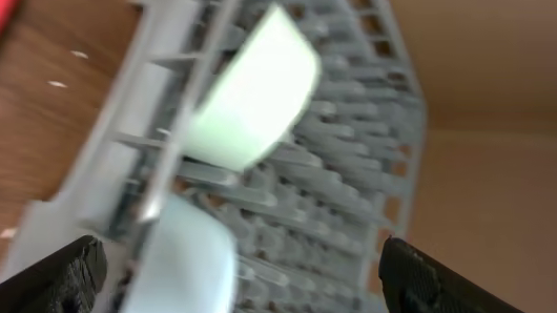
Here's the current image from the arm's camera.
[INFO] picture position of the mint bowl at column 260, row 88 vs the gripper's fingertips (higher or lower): higher
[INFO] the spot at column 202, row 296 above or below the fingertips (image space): below
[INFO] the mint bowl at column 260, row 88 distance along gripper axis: 10 centimetres
